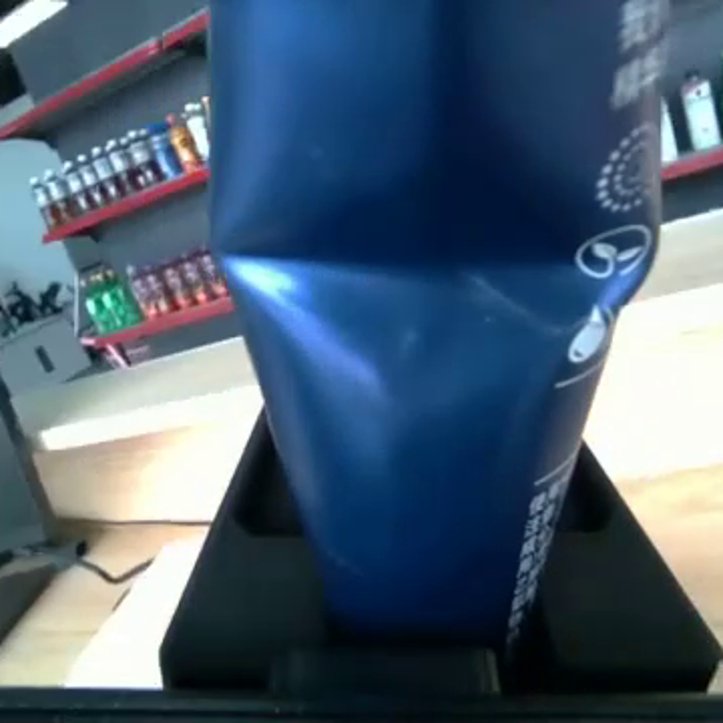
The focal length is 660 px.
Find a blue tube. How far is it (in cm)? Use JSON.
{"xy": [438, 123], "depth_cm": 4.4}
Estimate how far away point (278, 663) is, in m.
0.066
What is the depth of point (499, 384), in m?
0.051
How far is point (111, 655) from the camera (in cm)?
36.6
